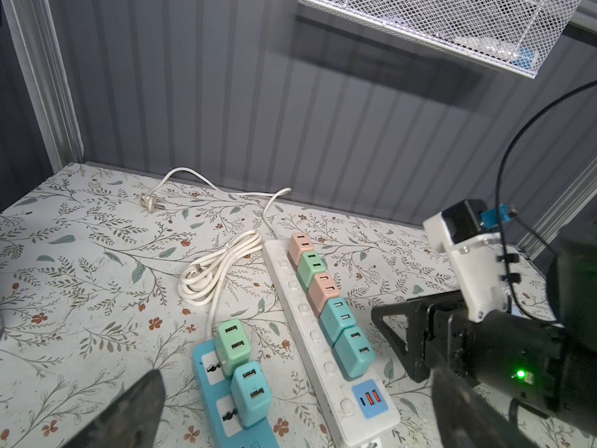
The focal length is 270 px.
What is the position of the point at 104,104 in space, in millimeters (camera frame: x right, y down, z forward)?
(-397, -228, 556)

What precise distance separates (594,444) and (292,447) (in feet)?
1.39

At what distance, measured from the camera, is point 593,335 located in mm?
147

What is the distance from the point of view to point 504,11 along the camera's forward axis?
15.89 inches

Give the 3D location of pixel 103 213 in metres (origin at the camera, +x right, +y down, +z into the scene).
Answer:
(-0.346, -0.018, 0.478)

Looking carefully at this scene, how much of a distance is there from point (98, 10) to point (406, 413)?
76.0cm

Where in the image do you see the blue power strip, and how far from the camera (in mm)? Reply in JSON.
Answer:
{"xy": [210, 399], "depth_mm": 272}

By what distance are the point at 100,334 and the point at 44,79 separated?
476mm

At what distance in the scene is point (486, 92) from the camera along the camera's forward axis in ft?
1.85

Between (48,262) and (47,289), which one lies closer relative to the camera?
(47,289)

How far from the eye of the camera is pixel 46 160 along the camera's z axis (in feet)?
1.82

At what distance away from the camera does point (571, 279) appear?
15.1 centimetres

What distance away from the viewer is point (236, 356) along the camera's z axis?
266mm

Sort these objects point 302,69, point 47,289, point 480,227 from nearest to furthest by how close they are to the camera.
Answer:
point 480,227 < point 47,289 < point 302,69

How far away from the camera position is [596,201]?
0.66 metres

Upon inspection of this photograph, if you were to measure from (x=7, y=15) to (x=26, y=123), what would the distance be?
0.15 metres

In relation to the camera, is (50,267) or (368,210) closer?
(50,267)

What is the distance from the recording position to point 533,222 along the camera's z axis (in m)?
0.76
